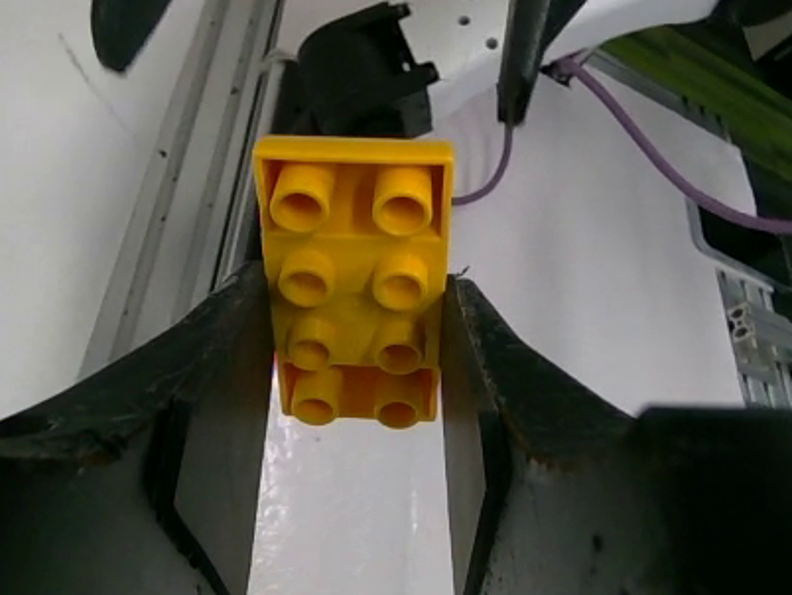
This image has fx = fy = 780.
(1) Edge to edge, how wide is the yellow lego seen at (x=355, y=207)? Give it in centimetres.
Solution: 3.0 cm
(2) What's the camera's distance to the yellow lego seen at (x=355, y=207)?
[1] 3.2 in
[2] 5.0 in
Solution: 2
